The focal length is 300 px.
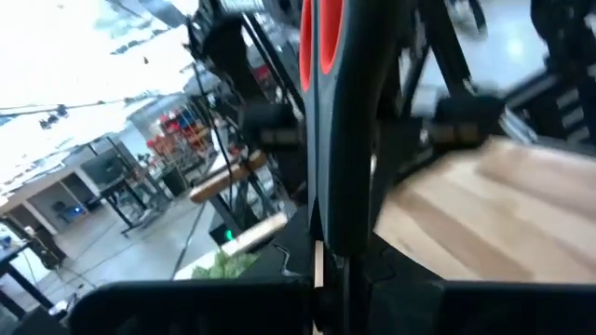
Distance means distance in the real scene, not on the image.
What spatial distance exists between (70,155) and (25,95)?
1034 millimetres

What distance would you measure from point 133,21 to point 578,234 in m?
5.287

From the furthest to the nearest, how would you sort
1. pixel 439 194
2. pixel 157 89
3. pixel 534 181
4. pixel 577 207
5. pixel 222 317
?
pixel 157 89
pixel 439 194
pixel 534 181
pixel 577 207
pixel 222 317

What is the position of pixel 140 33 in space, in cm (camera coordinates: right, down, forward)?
(-235.6, -201.9, 440.1)

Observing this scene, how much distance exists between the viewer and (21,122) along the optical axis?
420.8cm

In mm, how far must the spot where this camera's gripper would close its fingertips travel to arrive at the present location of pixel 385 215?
455

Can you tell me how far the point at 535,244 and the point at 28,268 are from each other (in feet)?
18.002

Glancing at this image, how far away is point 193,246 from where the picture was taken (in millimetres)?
3586

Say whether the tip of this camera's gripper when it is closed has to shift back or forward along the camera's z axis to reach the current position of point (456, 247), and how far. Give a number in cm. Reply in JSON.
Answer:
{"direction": "forward", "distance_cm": 28.2}

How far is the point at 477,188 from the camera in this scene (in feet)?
1.530

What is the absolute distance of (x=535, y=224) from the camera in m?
0.355

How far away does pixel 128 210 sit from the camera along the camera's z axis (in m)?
5.275

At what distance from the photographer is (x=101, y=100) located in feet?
15.438

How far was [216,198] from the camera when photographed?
1.700m

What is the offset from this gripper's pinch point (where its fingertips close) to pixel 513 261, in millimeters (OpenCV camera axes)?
(227, 83, 222)

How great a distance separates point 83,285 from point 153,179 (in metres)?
1.894

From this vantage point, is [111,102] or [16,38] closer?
[16,38]

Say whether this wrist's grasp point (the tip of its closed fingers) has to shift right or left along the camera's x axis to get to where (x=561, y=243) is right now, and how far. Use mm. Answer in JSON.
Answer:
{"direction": "right", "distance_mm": 270}

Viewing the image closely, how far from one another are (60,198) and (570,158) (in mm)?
6006

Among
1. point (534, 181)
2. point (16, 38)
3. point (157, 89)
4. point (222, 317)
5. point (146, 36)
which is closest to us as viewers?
point (222, 317)

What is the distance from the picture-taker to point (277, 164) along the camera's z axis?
55.4 centimetres

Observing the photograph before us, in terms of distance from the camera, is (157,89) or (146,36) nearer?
(146,36)

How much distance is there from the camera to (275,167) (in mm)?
562

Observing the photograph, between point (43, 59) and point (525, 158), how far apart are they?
5323mm

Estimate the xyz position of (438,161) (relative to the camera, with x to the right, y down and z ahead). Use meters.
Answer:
(0.276, -0.017, 0.601)

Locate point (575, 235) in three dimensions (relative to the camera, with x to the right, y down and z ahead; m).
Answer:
(0.295, 0.070, 0.319)

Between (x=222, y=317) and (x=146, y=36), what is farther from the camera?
(x=146, y=36)
